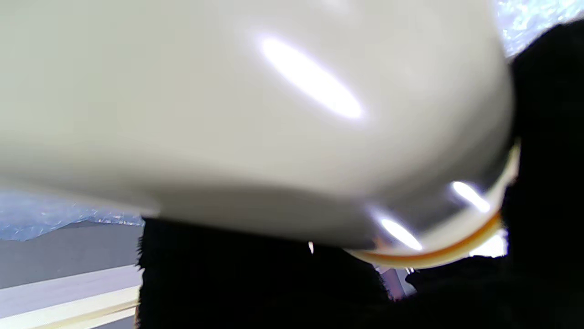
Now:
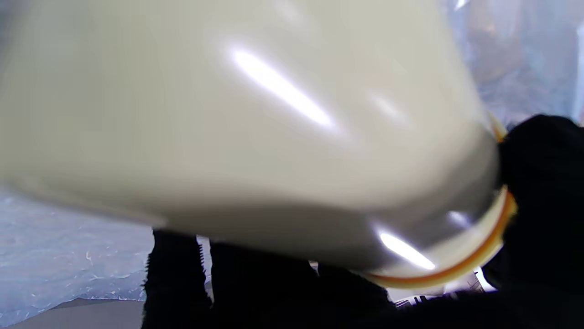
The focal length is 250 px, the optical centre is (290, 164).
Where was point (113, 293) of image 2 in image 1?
[118, 218]
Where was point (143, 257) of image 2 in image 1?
hidden
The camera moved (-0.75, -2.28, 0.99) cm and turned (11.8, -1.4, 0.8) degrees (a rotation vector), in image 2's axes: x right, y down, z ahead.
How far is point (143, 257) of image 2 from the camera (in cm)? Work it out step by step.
Match in image 1: hidden, so can't triangulate
Estimated depth ≈ 27.4 cm
